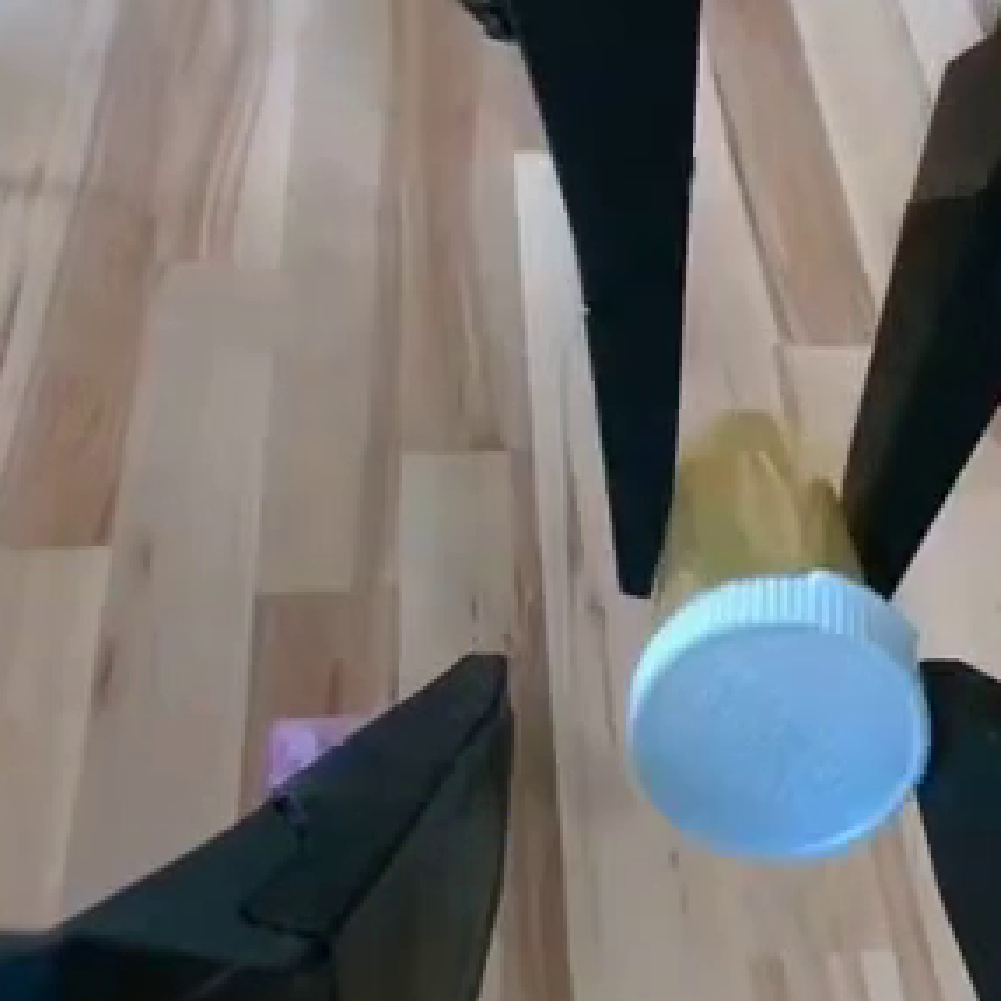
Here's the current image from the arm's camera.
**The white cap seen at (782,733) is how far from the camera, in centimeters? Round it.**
roughly 10 centimeters

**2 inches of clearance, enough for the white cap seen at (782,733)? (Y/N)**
Y

